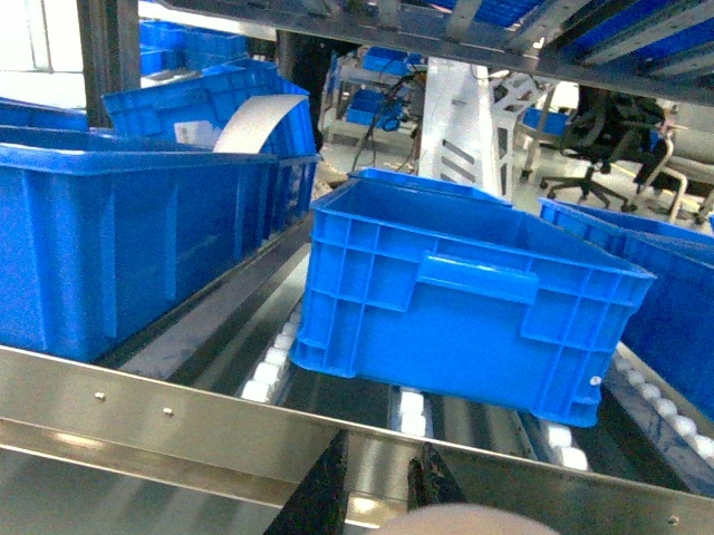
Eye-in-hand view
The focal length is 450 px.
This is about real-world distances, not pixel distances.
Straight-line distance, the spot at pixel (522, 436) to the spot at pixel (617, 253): 44.9 cm.
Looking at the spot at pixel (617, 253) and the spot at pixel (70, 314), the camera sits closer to the spot at pixel (70, 314).
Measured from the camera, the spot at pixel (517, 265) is 40.0 cm away.
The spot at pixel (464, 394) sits 44.9 cm from the camera.
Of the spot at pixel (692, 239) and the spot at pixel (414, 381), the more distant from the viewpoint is the spot at pixel (692, 239).
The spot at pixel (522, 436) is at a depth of 48.1 cm.
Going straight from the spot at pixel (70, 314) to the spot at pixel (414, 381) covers 30.8 cm.
